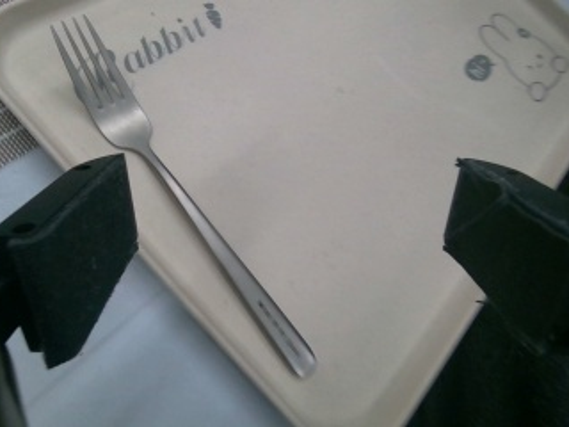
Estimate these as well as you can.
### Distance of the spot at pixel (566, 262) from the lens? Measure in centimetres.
About 6.8 centimetres from the camera.

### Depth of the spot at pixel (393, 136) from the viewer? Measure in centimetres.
Its depth is about 23.7 centimetres.

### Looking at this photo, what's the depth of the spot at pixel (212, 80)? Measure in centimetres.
The depth is 21.2 centimetres.

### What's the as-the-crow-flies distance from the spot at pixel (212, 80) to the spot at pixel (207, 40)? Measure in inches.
It's about 1.1 inches.

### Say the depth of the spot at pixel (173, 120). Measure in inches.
I'd estimate 7.7 inches.

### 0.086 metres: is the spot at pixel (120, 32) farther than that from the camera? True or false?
True

